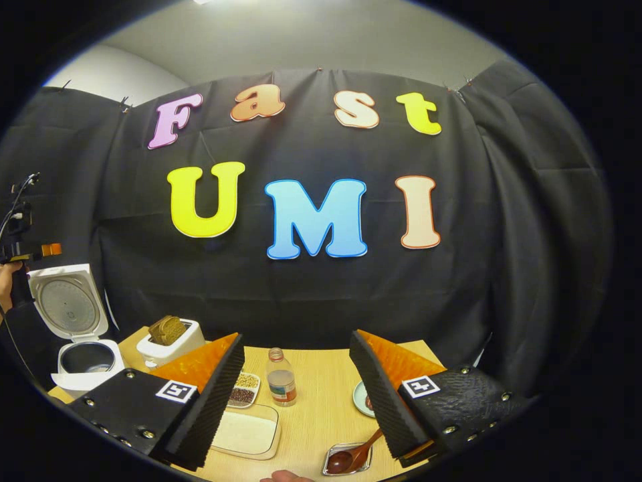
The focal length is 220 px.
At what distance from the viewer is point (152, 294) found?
2.200 feet

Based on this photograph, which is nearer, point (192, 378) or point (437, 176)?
point (192, 378)

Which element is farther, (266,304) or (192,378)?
(266,304)

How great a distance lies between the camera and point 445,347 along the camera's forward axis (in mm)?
713

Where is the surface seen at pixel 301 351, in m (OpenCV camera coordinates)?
(-0.053, 0.412, 0.625)

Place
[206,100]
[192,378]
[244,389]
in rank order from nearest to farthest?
[192,378] → [244,389] → [206,100]

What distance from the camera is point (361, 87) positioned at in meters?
0.688

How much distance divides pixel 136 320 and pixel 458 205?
1.523 metres

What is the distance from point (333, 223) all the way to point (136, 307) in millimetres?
968

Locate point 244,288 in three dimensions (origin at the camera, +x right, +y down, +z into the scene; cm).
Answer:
(-26.6, 19.1, 70.3)

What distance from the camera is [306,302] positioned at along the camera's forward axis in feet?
2.351

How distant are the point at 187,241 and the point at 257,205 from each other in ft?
0.991

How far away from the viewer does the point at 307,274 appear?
711mm

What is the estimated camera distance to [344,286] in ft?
2.356

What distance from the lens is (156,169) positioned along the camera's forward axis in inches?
24.90

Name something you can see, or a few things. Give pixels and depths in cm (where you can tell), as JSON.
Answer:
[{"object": "small dish", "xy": [346, 460]}, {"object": "rice tray", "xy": [246, 431]}, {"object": "bottle", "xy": [281, 386], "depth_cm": 34.2}, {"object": "rice cooker", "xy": [81, 348]}]

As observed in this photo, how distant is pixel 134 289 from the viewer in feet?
2.156

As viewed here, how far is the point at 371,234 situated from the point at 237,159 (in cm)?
55.4
